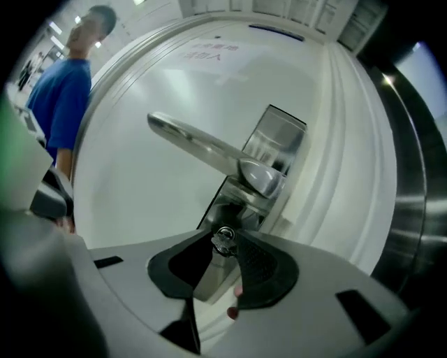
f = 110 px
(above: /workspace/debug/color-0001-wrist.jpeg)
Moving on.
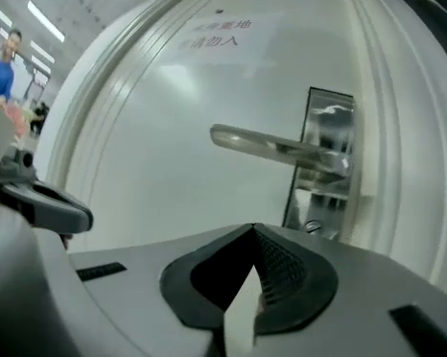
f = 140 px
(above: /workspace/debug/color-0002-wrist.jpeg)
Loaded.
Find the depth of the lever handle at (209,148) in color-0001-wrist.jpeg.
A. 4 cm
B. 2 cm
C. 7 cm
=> C.
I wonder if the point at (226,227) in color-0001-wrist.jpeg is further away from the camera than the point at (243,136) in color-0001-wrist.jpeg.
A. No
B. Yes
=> A.
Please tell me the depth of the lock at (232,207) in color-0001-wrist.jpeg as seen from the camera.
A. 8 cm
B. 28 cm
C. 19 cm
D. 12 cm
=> D.
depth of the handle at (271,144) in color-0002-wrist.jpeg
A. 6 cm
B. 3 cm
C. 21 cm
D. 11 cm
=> D.
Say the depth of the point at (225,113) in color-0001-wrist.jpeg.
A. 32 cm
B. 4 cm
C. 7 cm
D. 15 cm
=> D.
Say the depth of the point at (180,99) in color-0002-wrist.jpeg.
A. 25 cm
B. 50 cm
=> A.
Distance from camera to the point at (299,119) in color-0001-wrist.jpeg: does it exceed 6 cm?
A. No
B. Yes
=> B.
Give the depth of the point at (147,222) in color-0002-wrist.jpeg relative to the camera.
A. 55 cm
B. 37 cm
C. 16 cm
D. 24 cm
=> D.
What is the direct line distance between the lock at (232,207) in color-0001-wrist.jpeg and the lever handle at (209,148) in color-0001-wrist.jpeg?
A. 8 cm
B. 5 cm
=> A.
